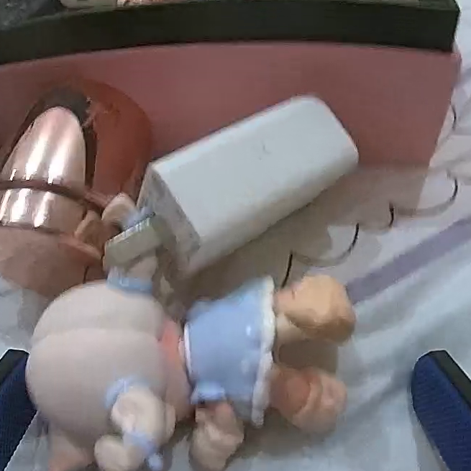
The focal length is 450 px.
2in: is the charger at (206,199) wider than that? No
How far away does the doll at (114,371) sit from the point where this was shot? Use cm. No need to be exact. 8cm
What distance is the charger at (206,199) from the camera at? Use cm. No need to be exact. 9cm
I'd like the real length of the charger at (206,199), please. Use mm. 66mm
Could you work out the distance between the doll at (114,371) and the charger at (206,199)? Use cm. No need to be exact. 4cm
